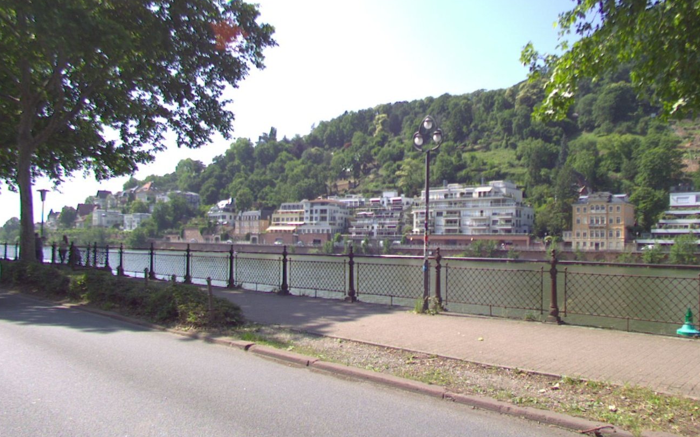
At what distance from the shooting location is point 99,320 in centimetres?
1101

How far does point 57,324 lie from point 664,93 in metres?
11.1

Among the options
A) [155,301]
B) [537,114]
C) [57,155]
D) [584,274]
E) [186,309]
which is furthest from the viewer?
[57,155]

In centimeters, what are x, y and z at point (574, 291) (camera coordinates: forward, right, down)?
(924, 391, 123)

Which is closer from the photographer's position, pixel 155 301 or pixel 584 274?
pixel 584 274

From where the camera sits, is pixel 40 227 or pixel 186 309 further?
pixel 40 227

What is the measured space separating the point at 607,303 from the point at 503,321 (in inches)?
71.4

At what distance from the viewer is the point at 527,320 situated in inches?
386

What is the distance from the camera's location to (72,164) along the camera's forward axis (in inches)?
1591

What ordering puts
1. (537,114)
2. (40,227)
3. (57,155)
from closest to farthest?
(537,114) → (40,227) → (57,155)

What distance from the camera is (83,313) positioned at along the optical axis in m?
12.1

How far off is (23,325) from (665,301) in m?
11.0

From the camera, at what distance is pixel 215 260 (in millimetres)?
16928

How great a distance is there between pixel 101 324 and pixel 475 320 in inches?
281

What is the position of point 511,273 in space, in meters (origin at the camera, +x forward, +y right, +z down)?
(10.07, 3.05, 1.01)

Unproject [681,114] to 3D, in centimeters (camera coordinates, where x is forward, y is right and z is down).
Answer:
(709, 443, -135)

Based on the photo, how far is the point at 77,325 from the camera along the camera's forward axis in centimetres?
1020

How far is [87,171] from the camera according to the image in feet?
121

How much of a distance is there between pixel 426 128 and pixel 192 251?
1011 cm

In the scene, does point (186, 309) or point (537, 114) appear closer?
point (537, 114)

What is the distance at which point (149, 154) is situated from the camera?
33.6 metres

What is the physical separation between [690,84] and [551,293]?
4.00 m

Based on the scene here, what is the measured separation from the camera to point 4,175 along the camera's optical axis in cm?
4658
